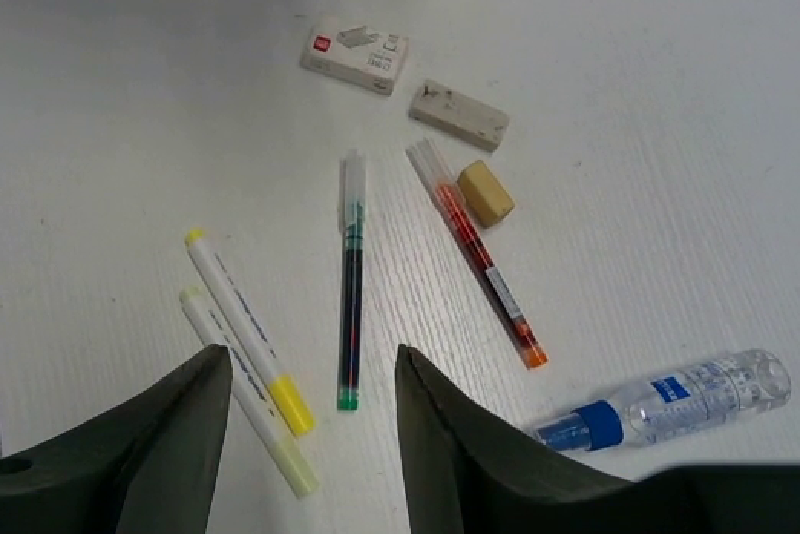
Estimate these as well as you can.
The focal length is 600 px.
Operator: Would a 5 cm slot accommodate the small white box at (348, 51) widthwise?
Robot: yep
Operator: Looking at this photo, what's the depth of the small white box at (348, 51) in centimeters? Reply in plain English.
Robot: About 34.2 cm from the camera.
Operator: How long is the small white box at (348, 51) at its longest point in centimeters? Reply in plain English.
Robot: I'd say 5.5 cm.
